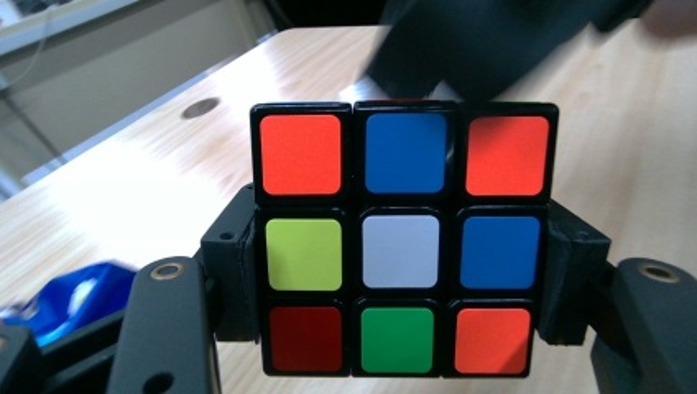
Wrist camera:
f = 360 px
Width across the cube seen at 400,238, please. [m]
0.016 meters or so.
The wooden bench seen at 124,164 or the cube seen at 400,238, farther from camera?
the wooden bench
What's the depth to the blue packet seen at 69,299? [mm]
Maybe 194 millimeters.
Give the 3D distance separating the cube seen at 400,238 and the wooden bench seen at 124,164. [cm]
Best guess: 39.1 centimeters.
